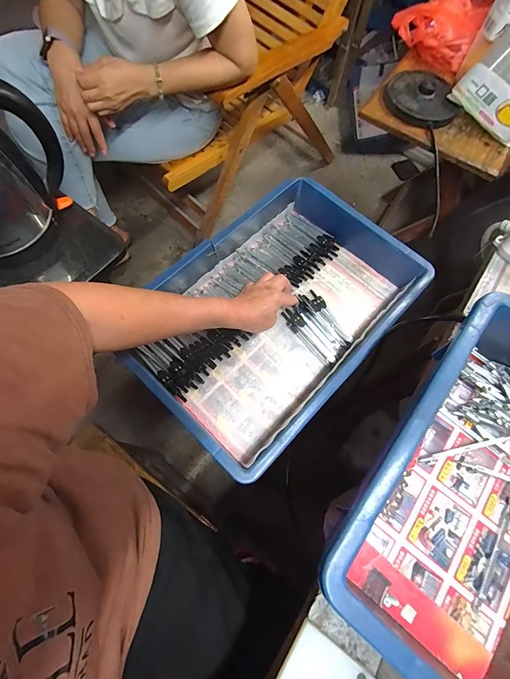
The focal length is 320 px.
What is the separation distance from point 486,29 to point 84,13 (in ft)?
2.515

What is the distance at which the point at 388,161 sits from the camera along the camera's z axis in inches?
50.34

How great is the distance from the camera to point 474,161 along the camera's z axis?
0.592 meters

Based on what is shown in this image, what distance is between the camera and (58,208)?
507 mm

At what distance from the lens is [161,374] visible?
449 millimetres

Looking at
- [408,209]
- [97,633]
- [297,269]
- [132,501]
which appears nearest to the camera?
[97,633]

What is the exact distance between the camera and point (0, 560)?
15.3 cm

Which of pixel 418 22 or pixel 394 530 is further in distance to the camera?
pixel 418 22

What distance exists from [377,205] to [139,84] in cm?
92.0

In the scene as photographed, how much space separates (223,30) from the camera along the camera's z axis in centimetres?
54.0

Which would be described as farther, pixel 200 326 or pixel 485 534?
pixel 200 326

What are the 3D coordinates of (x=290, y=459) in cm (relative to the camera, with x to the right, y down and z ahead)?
(5.9, 20.1, 53.8)

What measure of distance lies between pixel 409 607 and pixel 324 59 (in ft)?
5.777

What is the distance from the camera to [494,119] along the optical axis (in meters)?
0.571

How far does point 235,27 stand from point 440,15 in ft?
1.474

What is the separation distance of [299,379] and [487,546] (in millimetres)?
280

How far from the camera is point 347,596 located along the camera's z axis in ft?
0.651

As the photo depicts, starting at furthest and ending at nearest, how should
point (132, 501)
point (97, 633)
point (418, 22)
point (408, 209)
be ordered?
1. point (408, 209)
2. point (418, 22)
3. point (132, 501)
4. point (97, 633)

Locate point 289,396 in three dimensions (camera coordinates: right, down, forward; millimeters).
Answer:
(51, 86, 481)

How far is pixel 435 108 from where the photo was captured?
60.4 cm

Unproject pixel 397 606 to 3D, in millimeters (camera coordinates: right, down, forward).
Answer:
(114, 213, 256)

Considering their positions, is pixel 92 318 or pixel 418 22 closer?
pixel 92 318

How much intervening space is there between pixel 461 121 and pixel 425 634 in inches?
31.01
